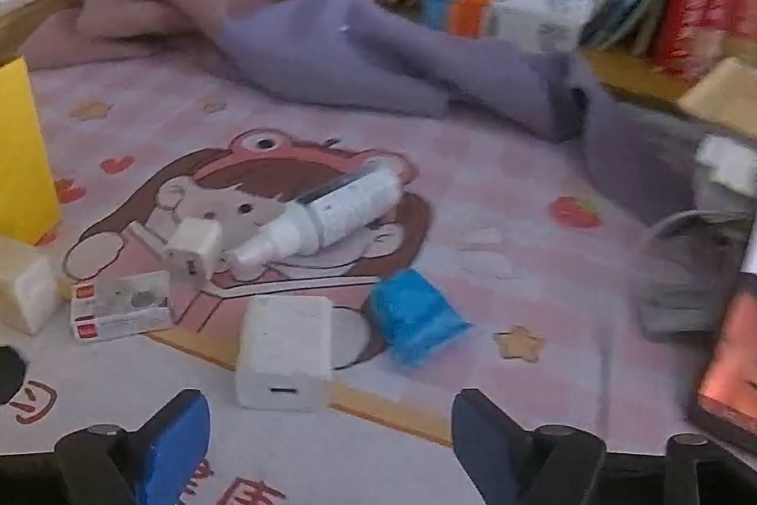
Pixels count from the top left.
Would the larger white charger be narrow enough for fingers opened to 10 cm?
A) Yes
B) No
A) Yes
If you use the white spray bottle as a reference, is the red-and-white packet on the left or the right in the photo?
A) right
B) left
B) left
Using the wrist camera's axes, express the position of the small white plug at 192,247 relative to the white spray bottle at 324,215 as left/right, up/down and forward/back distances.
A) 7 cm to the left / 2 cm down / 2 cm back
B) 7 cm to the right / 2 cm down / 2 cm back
A) 7 cm to the left / 2 cm down / 2 cm back
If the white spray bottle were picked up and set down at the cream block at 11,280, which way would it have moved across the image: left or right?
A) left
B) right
A) left
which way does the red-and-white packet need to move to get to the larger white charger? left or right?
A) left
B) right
B) right
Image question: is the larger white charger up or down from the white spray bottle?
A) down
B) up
A) down
